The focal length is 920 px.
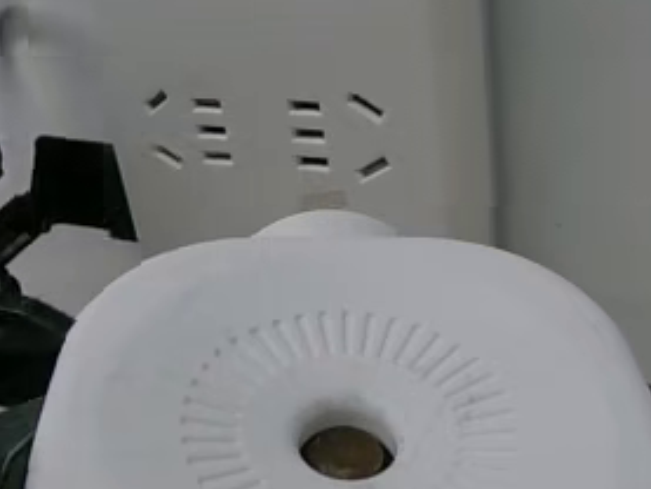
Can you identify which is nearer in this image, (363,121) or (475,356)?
(475,356)

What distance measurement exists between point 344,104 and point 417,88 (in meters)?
0.01

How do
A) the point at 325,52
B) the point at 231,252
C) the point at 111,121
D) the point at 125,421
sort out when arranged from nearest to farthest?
the point at 125,421, the point at 231,252, the point at 325,52, the point at 111,121

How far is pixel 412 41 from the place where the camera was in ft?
0.58

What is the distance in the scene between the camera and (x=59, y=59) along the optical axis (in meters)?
0.29

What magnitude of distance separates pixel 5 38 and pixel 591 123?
0.20m

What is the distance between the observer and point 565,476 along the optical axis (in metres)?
0.07

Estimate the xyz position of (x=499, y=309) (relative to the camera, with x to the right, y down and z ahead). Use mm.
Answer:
(17, 7, 92)

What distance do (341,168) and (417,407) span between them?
11.3cm

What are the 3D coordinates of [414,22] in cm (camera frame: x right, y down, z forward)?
(1.6, -4.1, 17.5)

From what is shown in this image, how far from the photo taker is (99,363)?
8.1 centimetres

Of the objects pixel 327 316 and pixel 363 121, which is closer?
pixel 327 316

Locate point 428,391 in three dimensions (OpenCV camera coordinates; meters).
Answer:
(0.009, 0.014, 0.085)

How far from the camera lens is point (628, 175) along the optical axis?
0.613 feet

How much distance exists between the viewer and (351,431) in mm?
85

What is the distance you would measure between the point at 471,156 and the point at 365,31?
0.116ft

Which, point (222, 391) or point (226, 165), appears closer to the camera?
point (222, 391)

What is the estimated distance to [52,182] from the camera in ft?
0.87

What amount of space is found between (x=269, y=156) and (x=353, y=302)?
115 millimetres

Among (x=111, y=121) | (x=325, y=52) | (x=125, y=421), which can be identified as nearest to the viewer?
(x=125, y=421)

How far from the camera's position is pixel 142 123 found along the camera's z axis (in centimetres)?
22.5

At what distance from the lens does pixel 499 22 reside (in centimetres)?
19.1
